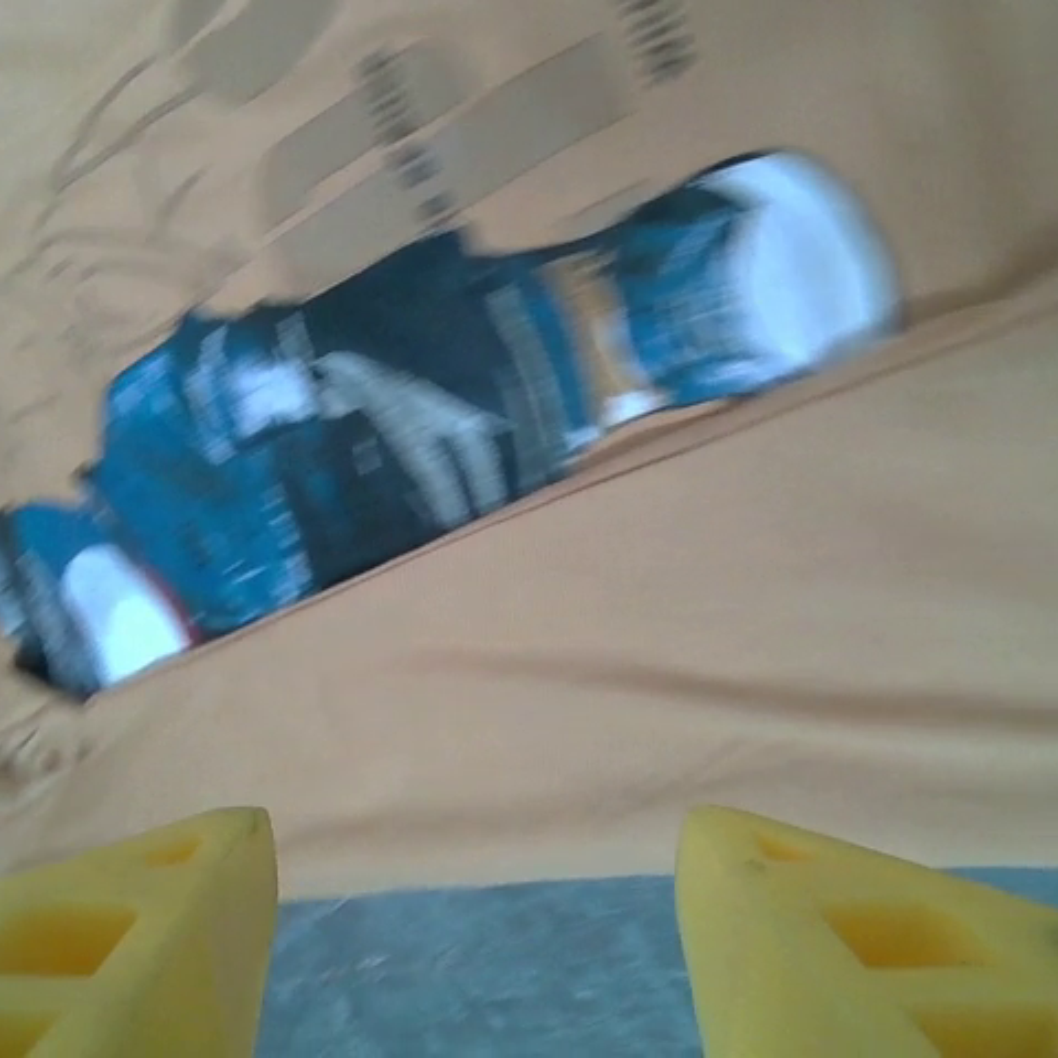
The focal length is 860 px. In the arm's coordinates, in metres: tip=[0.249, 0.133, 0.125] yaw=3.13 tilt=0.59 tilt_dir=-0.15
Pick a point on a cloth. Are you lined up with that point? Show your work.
Cloth: at (851, 605)
Going straight down, the gripper lands at: (768, 524)
Error right in the image ≈ 0.018 m
Error up in the image ≈ -0.014 m
Image right, in the arm's axes = (cos(yaw), sin(yaw)) = (cos(3.13), sin(3.13)) = (-1.000, 0.012)
Image up, in the arm's axes = (-sin(yaw), cos(yaw)) = (-0.012, -1.000)
Move = error right × image right + error up × image up = 0.018 × (-1.000, 0.012) + (-0.014) × (-0.012, -1.000) = (-0.018, 0.014) m
Goal = tip + move = (0.249, 0.133) + (-0.018, 0.014) = (0.231, 0.147) m
Length of the move = √((-0.018)² + 0.014²) = 0.023 m
Lined up (within 0.02 m)? 0.023 ≥ 0.02, so no
